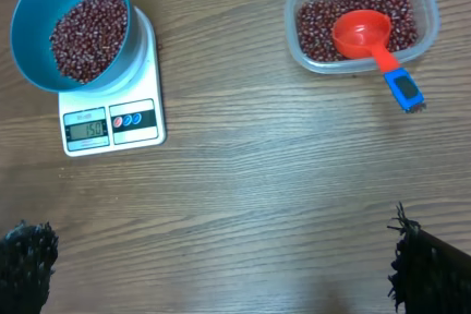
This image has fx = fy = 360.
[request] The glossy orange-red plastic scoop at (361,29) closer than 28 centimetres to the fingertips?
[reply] no
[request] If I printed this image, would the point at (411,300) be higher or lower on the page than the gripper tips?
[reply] lower
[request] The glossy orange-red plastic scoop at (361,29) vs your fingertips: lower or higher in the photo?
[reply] higher
